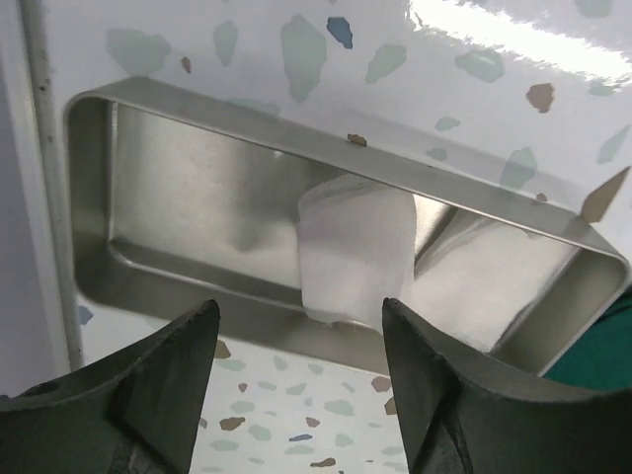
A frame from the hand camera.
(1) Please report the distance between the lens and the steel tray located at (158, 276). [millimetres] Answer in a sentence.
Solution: Its depth is about 179 millimetres.
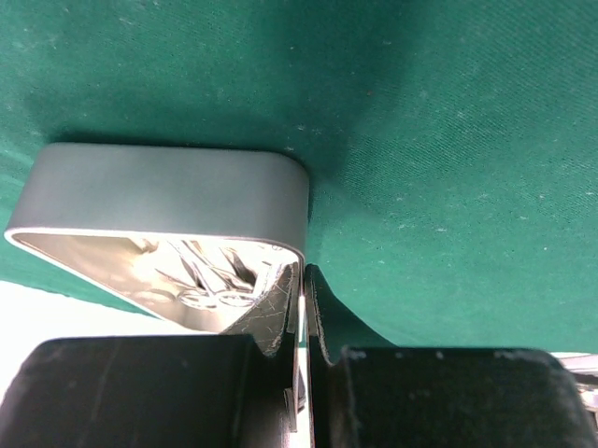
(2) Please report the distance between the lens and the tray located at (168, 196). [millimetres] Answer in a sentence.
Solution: Its depth is about 101 millimetres.
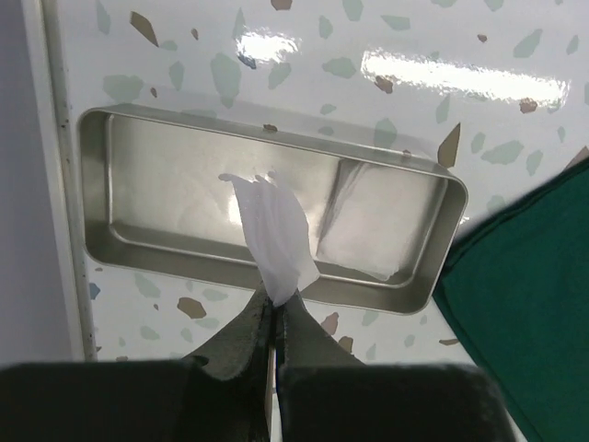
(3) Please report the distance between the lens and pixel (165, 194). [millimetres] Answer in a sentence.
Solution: Its depth is about 216 millimetres.
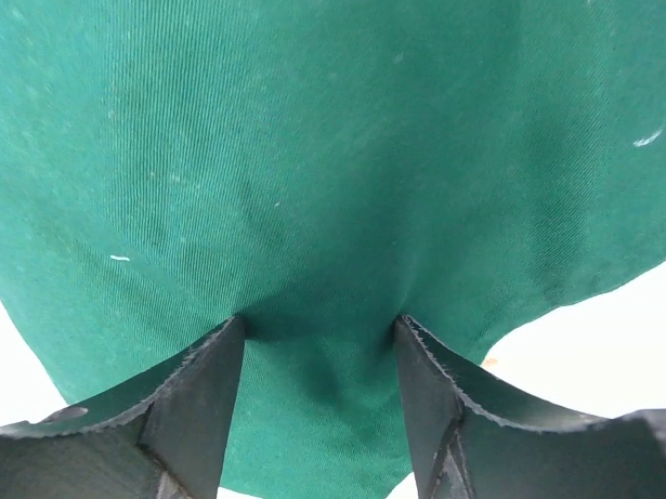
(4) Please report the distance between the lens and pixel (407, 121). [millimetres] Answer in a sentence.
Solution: Its depth is about 109 millimetres.
